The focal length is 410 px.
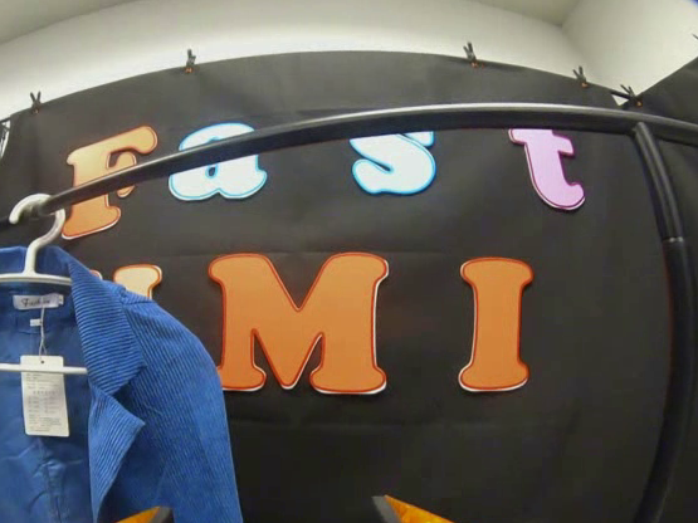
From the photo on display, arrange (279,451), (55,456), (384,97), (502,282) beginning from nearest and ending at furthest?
1. (55,456)
2. (279,451)
3. (502,282)
4. (384,97)

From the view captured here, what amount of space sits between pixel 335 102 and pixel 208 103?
1.090ft

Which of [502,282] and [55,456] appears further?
[502,282]

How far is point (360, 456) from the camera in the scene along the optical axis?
75.1cm

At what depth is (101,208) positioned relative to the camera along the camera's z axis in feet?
2.769

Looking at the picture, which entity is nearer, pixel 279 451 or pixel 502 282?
pixel 279 451

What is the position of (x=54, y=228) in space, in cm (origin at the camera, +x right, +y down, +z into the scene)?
(-29.4, -5.4, 33.5)

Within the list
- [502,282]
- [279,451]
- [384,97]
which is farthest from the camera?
[384,97]

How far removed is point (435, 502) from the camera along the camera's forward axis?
730 millimetres

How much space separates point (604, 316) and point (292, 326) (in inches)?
31.13

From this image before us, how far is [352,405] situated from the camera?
777mm

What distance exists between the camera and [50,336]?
0.317 m

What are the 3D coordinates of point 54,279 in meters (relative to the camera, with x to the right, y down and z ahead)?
(-0.283, 0.008, 0.319)

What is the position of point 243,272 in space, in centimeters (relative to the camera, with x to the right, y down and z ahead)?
(-22.2, 2.3, 83.4)

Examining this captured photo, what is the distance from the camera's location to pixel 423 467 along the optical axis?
0.752 m

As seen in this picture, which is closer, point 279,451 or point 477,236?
point 279,451

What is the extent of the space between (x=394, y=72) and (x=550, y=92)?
0.602 m

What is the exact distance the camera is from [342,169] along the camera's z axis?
936 millimetres

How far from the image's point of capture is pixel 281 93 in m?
1.006

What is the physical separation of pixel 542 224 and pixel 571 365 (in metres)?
0.386

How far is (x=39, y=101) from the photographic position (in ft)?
2.848

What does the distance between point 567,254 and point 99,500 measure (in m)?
1.062

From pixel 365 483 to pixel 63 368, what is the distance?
681mm
